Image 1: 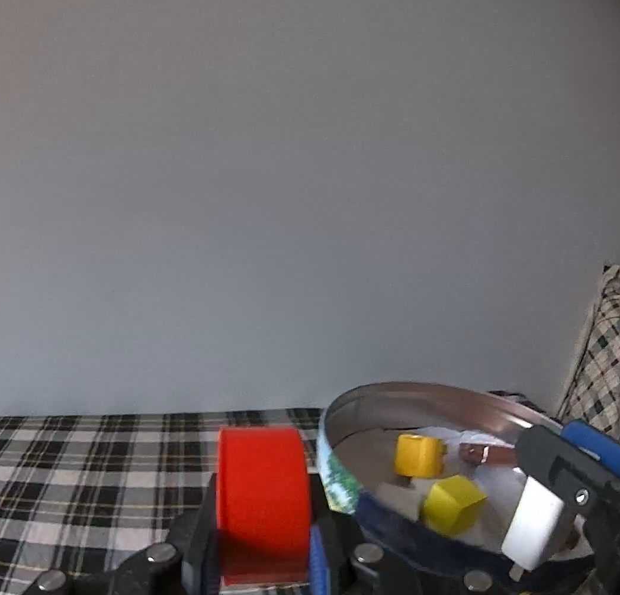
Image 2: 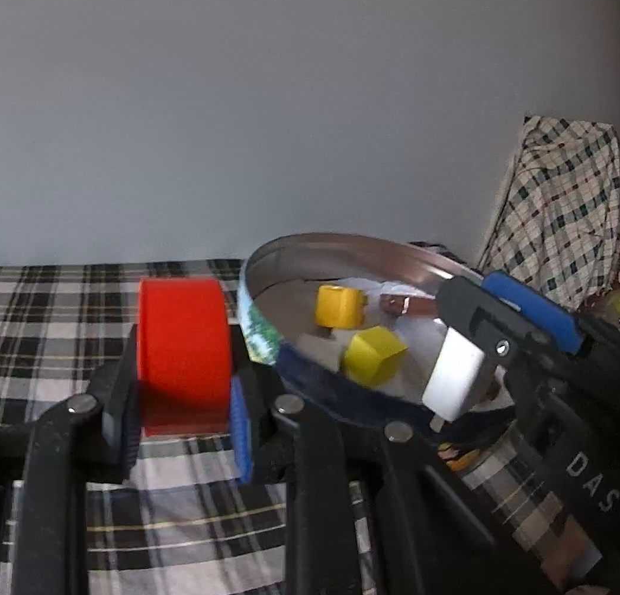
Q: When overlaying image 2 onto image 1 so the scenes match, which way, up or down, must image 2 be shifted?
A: down
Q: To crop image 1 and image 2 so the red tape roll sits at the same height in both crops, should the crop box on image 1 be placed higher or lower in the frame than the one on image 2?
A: lower
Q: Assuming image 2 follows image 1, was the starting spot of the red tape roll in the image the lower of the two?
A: yes
